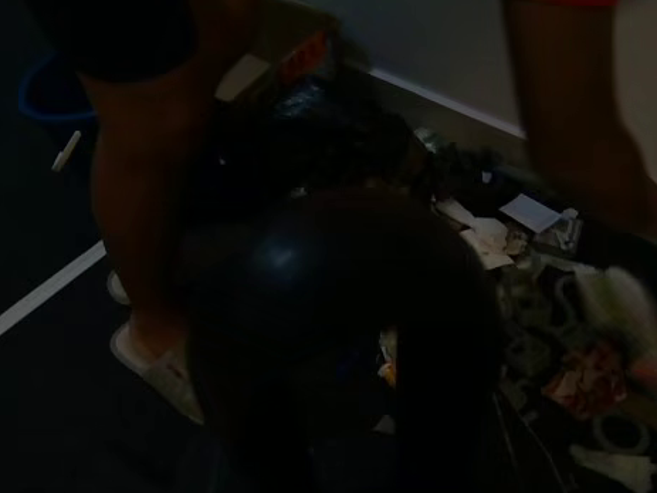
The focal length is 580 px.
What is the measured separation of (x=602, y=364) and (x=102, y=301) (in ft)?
2.347

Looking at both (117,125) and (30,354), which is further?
(30,354)

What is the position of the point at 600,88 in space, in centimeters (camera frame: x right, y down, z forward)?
(20.3, -11.8, 43.9)

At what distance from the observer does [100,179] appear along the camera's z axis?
1.895 feet

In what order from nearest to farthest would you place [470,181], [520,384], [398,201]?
1. [398,201]
2. [520,384]
3. [470,181]

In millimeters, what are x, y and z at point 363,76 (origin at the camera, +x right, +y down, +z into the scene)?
(60, -302, 1022)

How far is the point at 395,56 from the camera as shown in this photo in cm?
95.7

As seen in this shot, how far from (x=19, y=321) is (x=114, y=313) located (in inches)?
6.18

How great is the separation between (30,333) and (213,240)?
0.319 metres

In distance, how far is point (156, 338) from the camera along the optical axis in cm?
80.0

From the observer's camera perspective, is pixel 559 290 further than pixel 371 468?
Yes

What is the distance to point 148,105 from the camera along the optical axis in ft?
1.628

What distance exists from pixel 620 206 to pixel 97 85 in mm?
462

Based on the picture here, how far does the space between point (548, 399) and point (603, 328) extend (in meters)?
0.120

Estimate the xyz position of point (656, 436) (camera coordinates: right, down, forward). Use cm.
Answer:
(37.5, 21.9, 67.2)

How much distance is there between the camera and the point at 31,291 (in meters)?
0.907

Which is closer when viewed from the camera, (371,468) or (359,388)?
(371,468)

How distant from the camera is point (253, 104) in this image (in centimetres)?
93.2

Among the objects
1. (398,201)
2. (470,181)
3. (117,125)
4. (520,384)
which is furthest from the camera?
(470,181)

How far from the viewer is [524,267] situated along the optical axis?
0.818 m

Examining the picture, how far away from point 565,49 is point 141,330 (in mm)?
646

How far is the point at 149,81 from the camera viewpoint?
0.479 meters

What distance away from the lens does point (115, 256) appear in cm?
66.1
